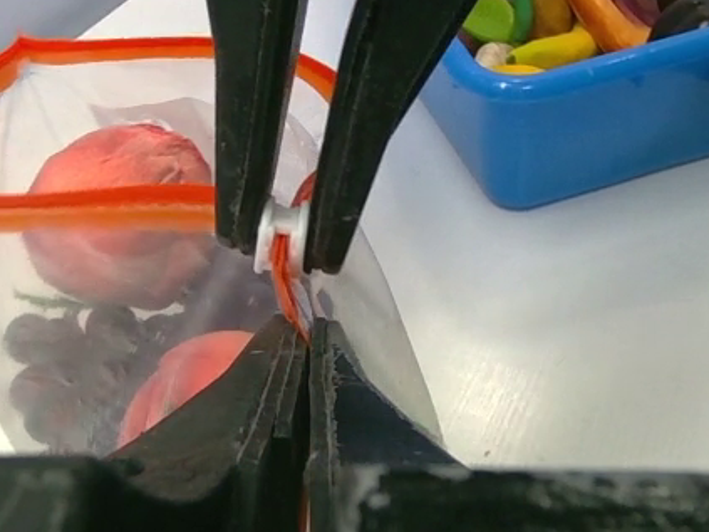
<question>the surface at (577, 220) or the surface at (560, 32) nearer to camera
Reply in plain English.</question>
<answer>The surface at (577, 220), by the look of it.</answer>
<question>Kindly provide the distance between the surface at (470, 244) and the surface at (274, 475). Reply in plain English.</question>
<answer>It comes to 41.5 centimeters.</answer>
<question>Compare the depth of the surface at (274, 475) and the surface at (496, 433). Which is farther? Reply in plain English.</question>
<answer>It's the surface at (496, 433).</answer>
<question>From this vantage point, how far off is the surface at (258, 156)? Reply in plain English.</question>
<answer>The camera is 13.1 centimeters from the surface at (258, 156).</answer>
